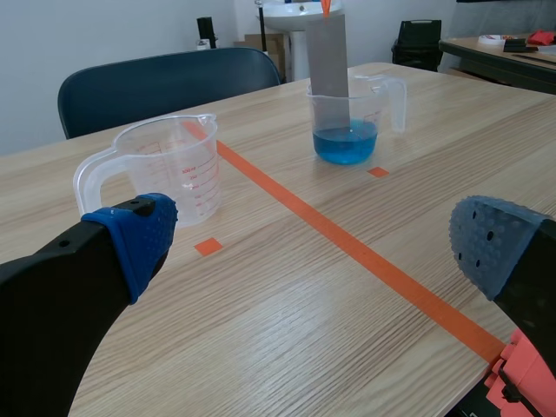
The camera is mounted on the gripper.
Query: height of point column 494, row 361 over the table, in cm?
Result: ~0cm.
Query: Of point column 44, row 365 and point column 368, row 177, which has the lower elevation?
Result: Point column 368, row 177.
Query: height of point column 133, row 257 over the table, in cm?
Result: ~14cm.
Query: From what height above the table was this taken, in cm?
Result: ~20cm.
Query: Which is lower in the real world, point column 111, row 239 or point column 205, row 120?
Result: Point column 205, row 120.
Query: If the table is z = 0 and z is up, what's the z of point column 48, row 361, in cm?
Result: ~14cm.
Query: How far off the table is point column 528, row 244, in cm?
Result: ~14cm.
